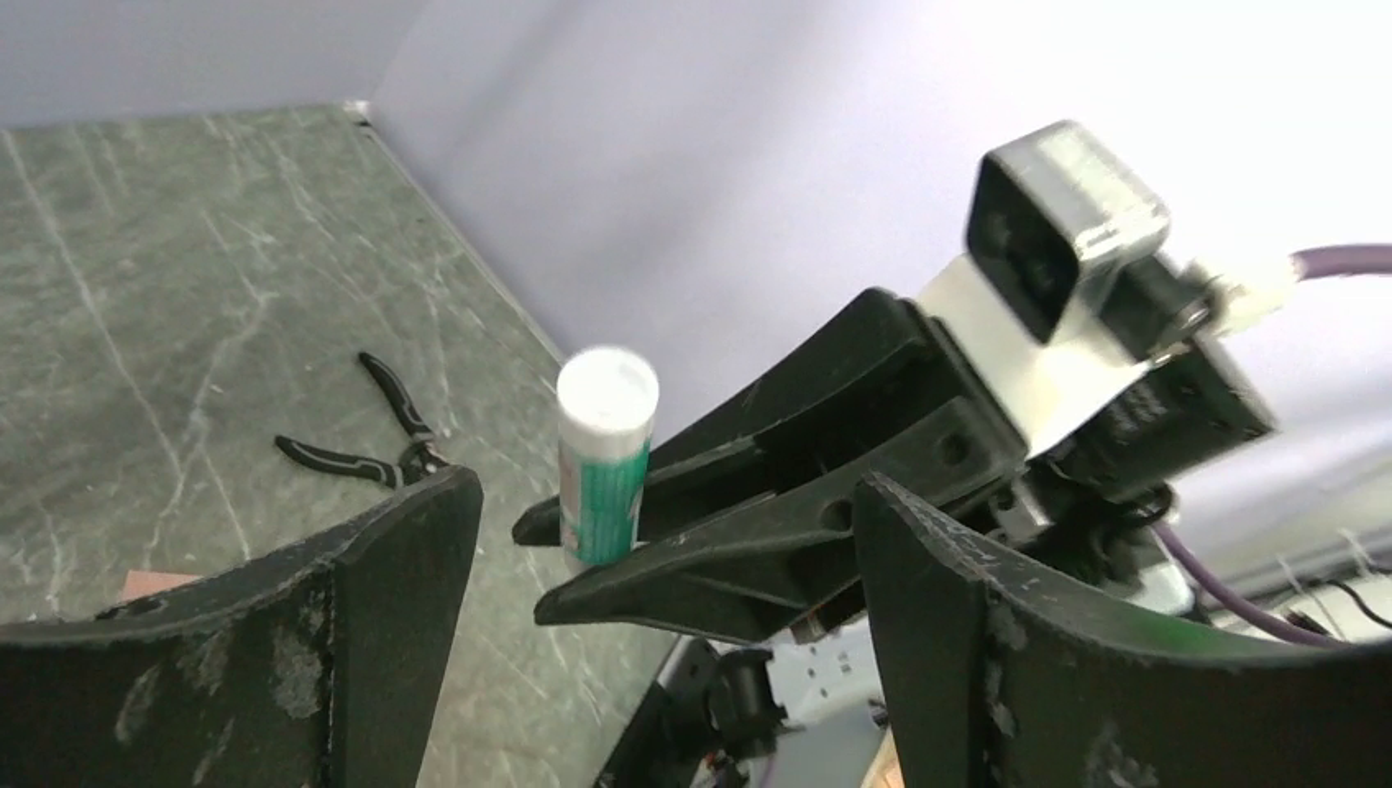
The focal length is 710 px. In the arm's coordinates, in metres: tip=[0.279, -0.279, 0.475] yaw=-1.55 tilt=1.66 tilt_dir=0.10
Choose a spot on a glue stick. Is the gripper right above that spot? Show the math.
Glue stick: pixel (604, 460)
Spot straight below the gripper: (623, 512)
Error right in the picture: about -0.016 m
Error up in the picture: about -0.004 m
Picture right, in the arm's axes = (cos(yaw), sin(yaw)) = (cos(-1.55), sin(-1.55)) = (0.021, -1.000)
Picture up, in the arm's axes = (-sin(yaw), cos(yaw)) = (1.000, 0.021)
Move = error right * picture right + error up * picture up = -0.016 * (0.021, -1.000) + (-0.004) * (1.000, 0.021) = (-0.004, 0.016) m
Goal = tip + move = (0.279, -0.279) + (-0.004, 0.016) = (0.275, -0.263) m
Distance to move = sqrt((-0.004)^2 + 0.016^2) = 0.016 m
Lined up (within 0.02 m)? 0.016 < 0.02, so yes
